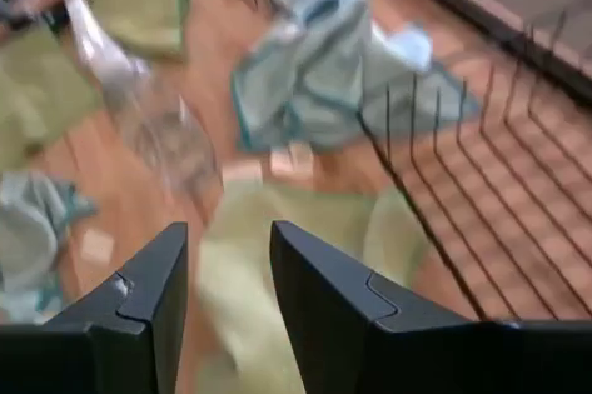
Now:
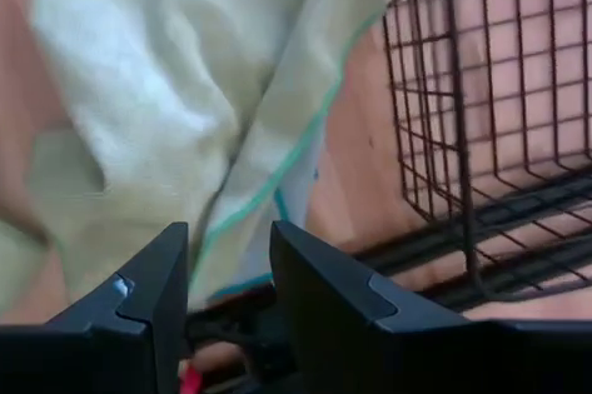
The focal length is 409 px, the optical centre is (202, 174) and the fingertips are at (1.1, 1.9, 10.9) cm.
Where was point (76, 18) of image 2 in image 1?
[220, 276]
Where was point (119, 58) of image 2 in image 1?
[244, 293]
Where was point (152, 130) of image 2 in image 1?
[267, 335]
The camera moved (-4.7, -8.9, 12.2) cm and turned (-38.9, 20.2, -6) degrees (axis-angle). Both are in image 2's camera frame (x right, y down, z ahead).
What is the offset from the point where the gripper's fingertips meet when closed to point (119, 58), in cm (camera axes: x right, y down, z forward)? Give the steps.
In image 1: (244, 293)
Lens distortion: small
Corrected for the turn = (244, 293) rotated by (38.9, -20.2, 6) degrees = (92, -5)
Parallax in y = -5 - 58 = -63 px
Pixels from centre = -5 - 174 = -179 px
Depth = (focal length * move down - pixels from centre * move ahead) / parallax = (409 * (-8.9) - (-179) * 12.2) / (-63) = (-3640.1 - (-2183.8)) / (-63) = -1456.3 / (-63) = 23.1 cm
Right of the camera = (x - centre x) * depth / focal length = (119 - 202) * 23.1 / 409 = -4.7 cm
Down from the camera = (y - centre y) * depth / focal length = (58 - 174) * 23.1 / 409 = -6.6 cm
Offset = (right, down, depth) - fingertips = (-4.7, -6.6, 23.1) - (1.1, 1.9, 10.9) = (-5.8, -8.5, 12.2) cm
Between the fingers? no
